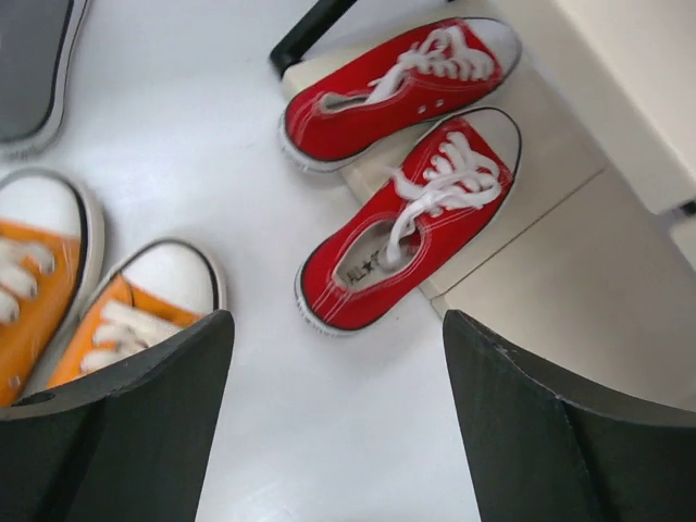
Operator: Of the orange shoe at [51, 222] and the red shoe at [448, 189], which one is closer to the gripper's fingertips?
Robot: the red shoe
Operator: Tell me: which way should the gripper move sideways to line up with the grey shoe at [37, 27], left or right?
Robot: left
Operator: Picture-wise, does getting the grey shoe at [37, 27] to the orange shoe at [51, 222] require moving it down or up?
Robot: down
